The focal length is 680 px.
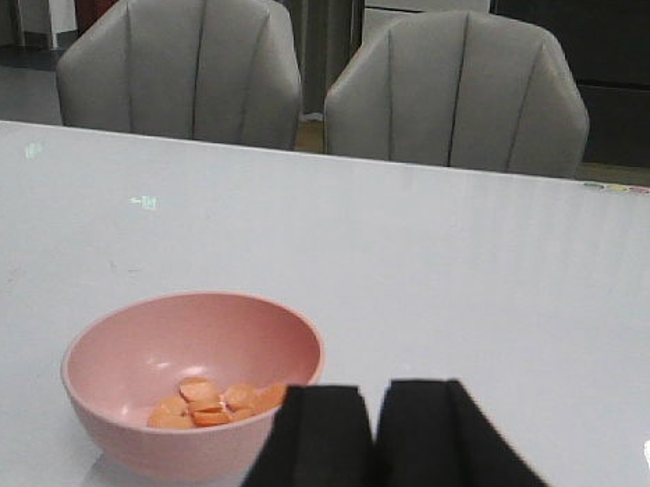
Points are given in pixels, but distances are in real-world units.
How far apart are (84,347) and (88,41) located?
43.70 inches

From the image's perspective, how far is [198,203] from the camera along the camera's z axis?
0.743 meters

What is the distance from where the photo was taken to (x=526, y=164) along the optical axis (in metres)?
1.245

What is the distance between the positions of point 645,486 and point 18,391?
14.59 inches

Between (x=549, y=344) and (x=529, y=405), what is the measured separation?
3.31 inches

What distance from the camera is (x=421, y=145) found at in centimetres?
132.8

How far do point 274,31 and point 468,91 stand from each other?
0.392 m

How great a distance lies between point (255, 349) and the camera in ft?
1.423

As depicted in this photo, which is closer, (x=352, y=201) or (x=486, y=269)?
(x=486, y=269)

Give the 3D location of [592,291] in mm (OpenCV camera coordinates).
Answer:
(235, 42, 594)

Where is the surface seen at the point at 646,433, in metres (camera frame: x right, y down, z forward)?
(0.198, 0.117, 0.417)

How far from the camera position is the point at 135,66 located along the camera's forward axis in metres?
1.399

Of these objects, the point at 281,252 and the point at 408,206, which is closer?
the point at 281,252

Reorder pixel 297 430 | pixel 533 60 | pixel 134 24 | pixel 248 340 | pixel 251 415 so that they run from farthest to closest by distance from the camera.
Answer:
pixel 134 24
pixel 533 60
pixel 248 340
pixel 251 415
pixel 297 430

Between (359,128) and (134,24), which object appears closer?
(359,128)

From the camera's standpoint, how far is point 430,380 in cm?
11.0

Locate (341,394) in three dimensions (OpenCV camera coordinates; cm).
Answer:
(0.3, 2.3, 10.6)

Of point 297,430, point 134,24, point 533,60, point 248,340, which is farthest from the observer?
point 134,24

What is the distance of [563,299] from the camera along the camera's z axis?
57.5cm

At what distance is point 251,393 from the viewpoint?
415 mm

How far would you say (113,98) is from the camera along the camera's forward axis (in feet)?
4.548

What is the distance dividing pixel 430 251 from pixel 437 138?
0.713 metres
